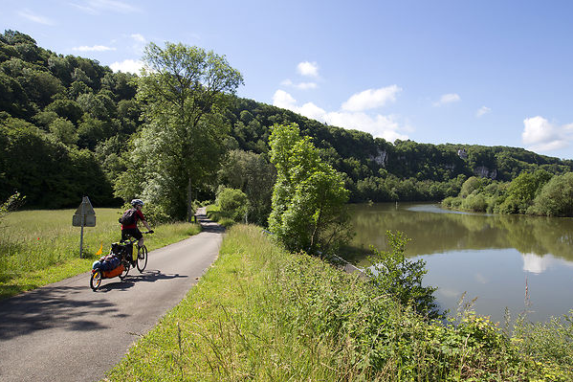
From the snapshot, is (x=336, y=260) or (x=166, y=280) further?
(x=336, y=260)

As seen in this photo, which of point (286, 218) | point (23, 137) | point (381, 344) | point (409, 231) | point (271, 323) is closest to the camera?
point (381, 344)

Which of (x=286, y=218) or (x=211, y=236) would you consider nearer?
(x=286, y=218)

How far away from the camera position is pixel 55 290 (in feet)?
22.3

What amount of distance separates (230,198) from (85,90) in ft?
222

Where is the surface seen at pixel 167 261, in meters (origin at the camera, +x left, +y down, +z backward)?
(4.20, 2.57, -10.97)

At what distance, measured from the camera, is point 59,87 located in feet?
246

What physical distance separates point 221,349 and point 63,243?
34.1ft

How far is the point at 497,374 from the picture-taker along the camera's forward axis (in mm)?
2784

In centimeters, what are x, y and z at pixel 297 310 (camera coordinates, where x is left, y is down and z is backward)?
(-19, 188, -458)

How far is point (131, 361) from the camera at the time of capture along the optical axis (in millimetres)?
3644

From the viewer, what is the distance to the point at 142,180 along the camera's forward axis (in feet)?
97.9

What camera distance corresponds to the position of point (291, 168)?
18.4m

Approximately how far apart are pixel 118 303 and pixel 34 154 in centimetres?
5272

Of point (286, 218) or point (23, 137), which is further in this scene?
point (23, 137)

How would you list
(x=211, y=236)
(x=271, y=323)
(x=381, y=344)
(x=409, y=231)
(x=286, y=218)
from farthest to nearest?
(x=409, y=231) > (x=211, y=236) > (x=286, y=218) > (x=271, y=323) > (x=381, y=344)

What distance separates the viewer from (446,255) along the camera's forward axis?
79.6 feet

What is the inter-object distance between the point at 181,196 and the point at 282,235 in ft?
47.5

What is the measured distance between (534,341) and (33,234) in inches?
681

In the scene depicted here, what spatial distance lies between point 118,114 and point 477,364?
8710cm

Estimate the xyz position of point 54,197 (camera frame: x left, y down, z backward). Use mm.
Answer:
(33291, 1143, -46129)

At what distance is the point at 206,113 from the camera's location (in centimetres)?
3011

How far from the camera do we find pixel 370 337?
3655 mm
